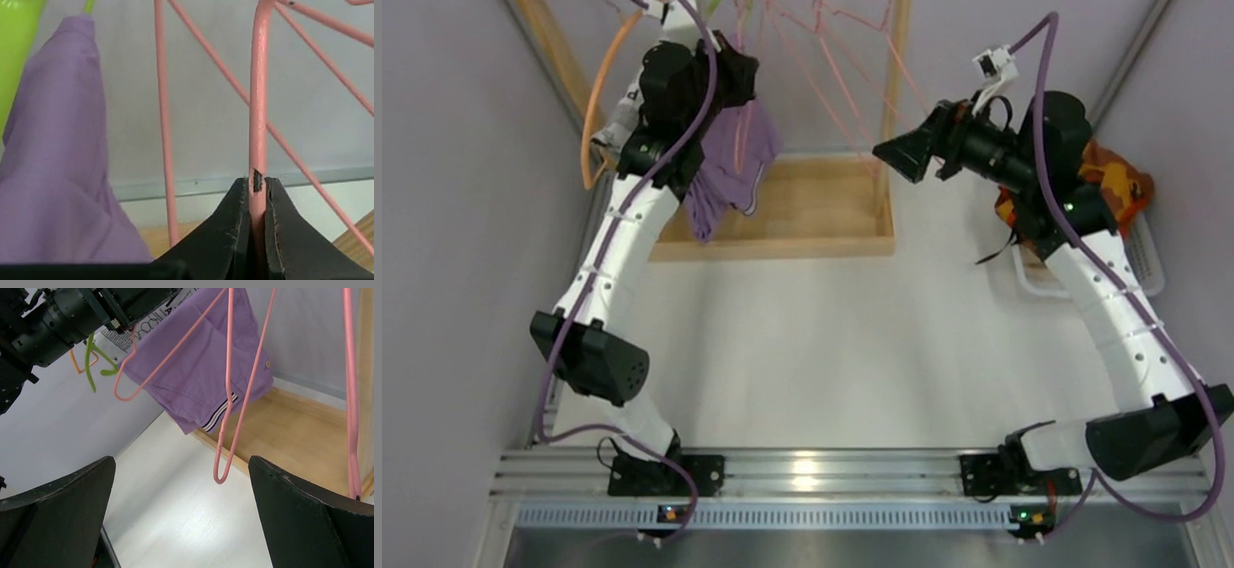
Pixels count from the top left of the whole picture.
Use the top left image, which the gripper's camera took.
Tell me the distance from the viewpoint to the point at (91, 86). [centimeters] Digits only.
24.2

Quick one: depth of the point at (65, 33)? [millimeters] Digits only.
242

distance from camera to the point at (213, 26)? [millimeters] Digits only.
444

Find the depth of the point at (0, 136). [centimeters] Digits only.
9.1

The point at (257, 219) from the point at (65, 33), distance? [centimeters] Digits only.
17.4

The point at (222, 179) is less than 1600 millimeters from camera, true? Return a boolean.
true

